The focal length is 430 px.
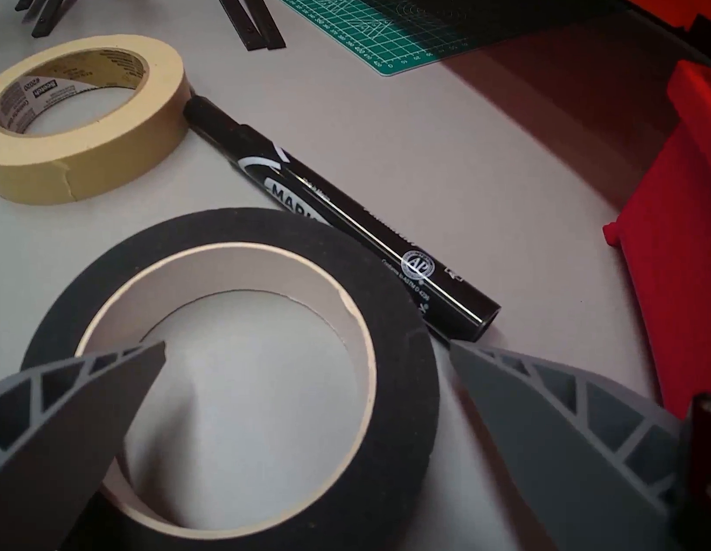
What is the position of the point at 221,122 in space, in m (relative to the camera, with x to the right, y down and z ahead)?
(-0.059, -0.068, 0.179)

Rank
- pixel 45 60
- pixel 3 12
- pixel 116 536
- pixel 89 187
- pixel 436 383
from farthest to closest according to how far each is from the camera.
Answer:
pixel 3 12 → pixel 45 60 → pixel 89 187 → pixel 436 383 → pixel 116 536

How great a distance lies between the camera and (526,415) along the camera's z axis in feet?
0.282

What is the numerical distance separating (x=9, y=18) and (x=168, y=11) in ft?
0.513

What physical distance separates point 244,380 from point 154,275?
1.67 inches

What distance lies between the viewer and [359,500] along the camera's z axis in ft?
0.295

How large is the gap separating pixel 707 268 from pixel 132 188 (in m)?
0.210

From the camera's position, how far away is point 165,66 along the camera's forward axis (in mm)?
189

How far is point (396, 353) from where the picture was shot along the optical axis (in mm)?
109

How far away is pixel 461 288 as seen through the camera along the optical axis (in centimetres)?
13.5

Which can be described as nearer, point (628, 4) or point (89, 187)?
point (89, 187)

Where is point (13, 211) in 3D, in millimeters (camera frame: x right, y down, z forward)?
(-151, -26, 162)

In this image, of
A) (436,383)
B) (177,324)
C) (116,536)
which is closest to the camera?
(116,536)

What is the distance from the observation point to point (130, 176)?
0.175m

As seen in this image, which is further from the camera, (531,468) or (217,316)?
(217,316)

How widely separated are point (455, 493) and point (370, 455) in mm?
41

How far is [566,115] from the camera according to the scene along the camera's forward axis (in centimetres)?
22.3

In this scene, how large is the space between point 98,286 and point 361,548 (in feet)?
0.312

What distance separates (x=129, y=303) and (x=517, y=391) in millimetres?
103

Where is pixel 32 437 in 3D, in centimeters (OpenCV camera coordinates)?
(-5.2, 2.7, 6.0)

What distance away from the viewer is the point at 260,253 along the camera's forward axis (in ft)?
0.414

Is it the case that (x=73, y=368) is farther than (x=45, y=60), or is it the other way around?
(x=45, y=60)

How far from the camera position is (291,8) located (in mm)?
284
